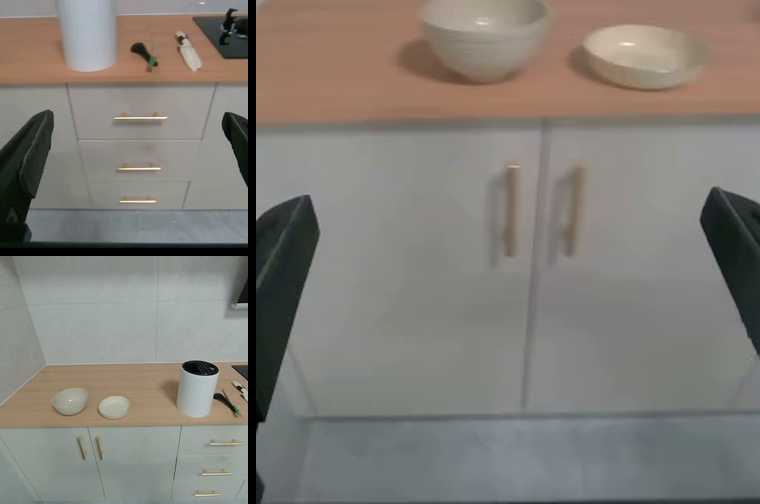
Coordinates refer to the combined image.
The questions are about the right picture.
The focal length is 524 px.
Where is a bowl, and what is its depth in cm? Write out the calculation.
Location: (487, 34)
Opposite edges: (424, 36), (543, 36)
Size in pixels = 543 - 424 = 119 px
Real size: about 12.4 cm
Depth = focal length * real size / size in pixels = 524 * 12.4 / 119 = 54.6 cm
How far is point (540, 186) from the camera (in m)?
0.63
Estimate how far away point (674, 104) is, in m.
0.54
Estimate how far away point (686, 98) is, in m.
0.55
